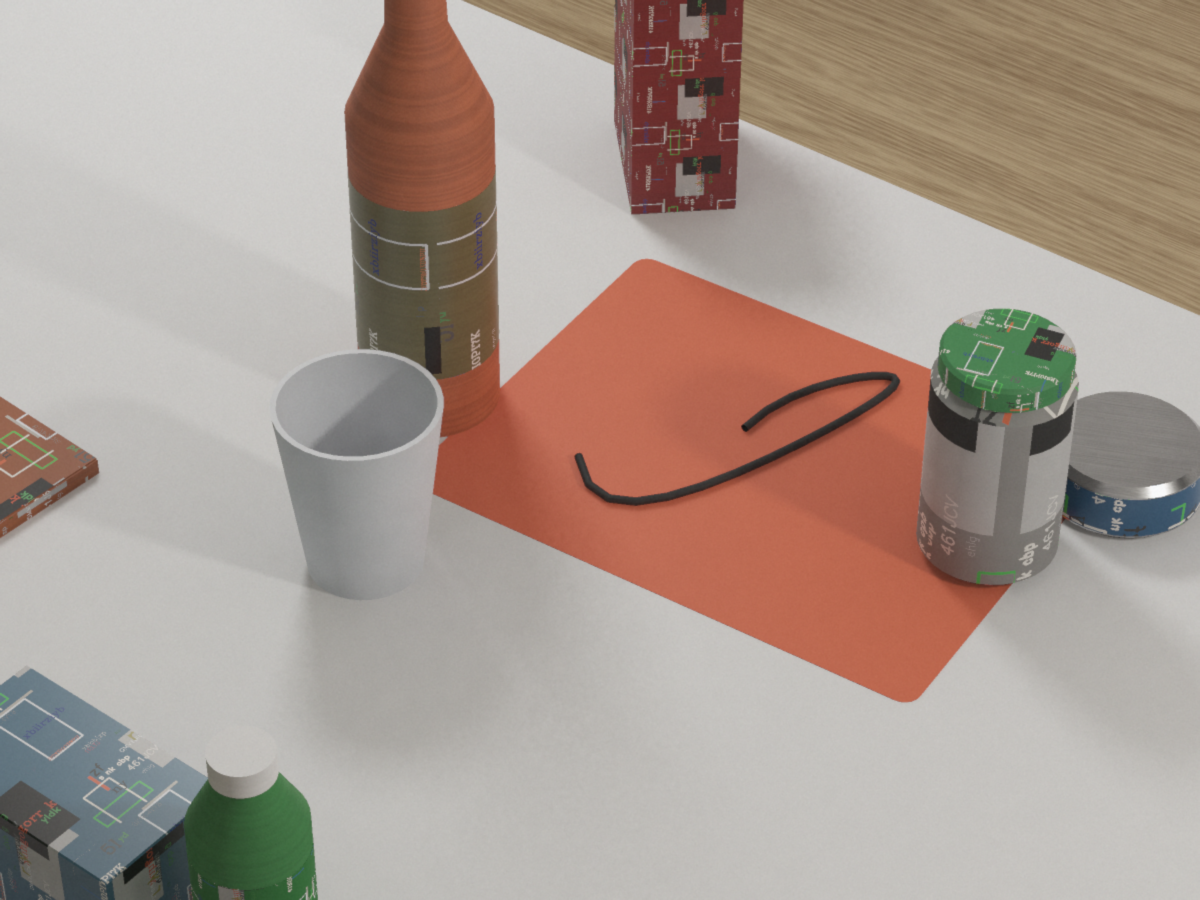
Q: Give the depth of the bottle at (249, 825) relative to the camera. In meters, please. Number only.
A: 1.36
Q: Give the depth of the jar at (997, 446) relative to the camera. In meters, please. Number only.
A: 1.58
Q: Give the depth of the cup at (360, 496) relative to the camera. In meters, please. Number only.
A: 1.57
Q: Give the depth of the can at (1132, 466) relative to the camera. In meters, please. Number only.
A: 1.66
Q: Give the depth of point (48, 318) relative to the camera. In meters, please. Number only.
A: 1.81
